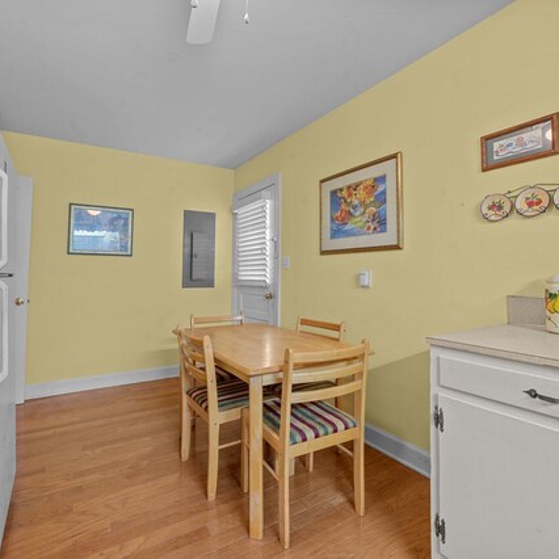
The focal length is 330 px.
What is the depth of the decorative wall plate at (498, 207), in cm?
159.6
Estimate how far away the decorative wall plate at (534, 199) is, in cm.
147.2
